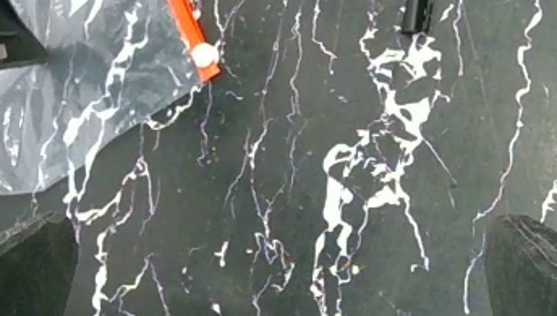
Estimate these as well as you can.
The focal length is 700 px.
the spot at [242, 85] z-depth: 45.9 cm
camera range gap the spot at [136, 302] over the spot at [517, 307]: 35.5 cm
the spot at [355, 86] depth estimate: 42.1 cm
real distance the spot at [355, 86] to the spot at [505, 81]: 8.9 cm
depth to the spot at [412, 292]: 39.0 cm
real distance the spot at [412, 292] to the spot at [242, 85]: 17.1 cm
depth at the spot at [289, 224]: 43.2 cm
real distance the spot at [517, 307] to the spot at [289, 224]: 31.0 cm
